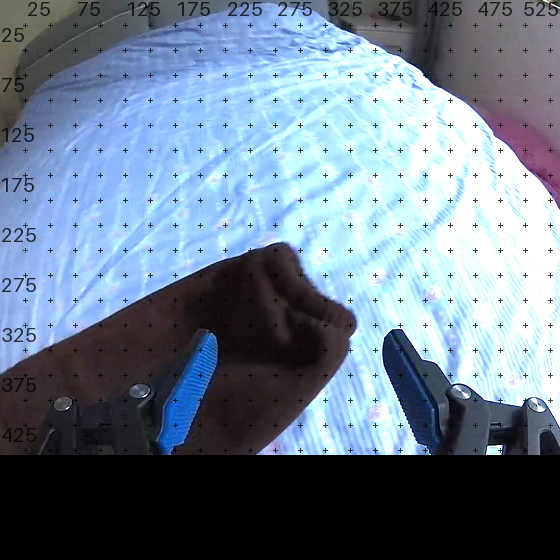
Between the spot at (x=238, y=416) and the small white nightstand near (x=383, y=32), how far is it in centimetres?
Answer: 191.3 cm.
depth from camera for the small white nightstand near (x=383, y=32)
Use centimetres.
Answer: 138.2 cm.
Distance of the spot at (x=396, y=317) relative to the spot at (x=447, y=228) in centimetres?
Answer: 14.7 cm.
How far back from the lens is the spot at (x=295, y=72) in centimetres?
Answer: 65.4 cm.
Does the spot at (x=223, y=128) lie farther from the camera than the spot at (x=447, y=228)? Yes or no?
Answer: Yes.
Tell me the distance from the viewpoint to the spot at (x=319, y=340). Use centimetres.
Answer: 20.2 cm.
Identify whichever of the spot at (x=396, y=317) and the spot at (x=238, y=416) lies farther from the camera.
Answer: The spot at (x=396, y=317).
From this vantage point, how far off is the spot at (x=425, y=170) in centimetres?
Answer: 39.9 cm.
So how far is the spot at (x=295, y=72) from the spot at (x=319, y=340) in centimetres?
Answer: 65.7 cm.
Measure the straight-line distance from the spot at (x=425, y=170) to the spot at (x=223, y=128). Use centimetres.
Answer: 35.2 cm.
